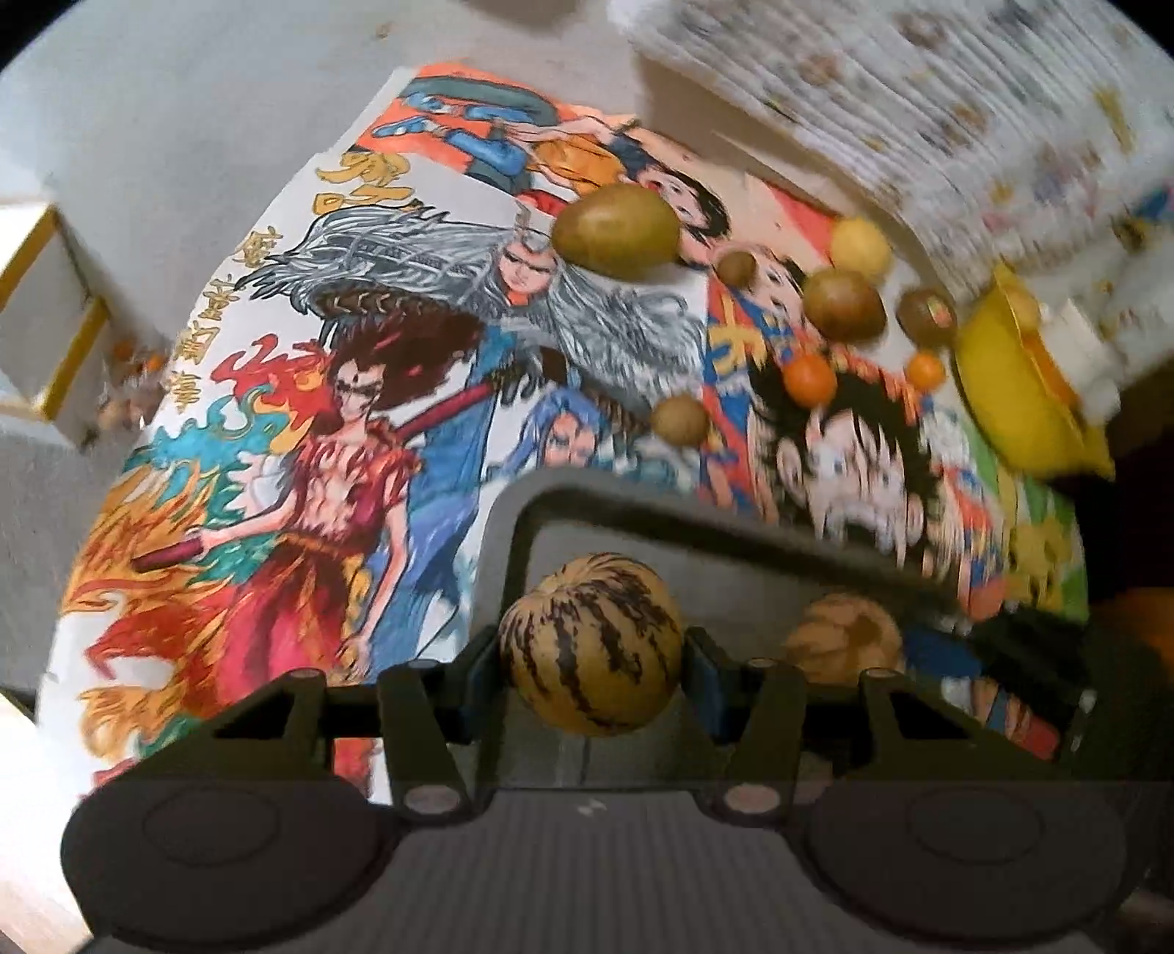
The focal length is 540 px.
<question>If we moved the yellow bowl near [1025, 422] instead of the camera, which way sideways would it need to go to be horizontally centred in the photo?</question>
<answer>left</answer>
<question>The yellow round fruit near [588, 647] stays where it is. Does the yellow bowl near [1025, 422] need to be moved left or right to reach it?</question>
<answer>left</answer>
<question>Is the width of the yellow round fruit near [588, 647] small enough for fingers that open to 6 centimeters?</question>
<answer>yes</answer>
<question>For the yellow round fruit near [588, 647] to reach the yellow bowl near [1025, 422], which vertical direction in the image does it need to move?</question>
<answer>up</answer>
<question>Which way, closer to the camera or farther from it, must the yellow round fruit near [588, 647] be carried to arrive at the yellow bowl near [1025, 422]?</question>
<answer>farther</answer>
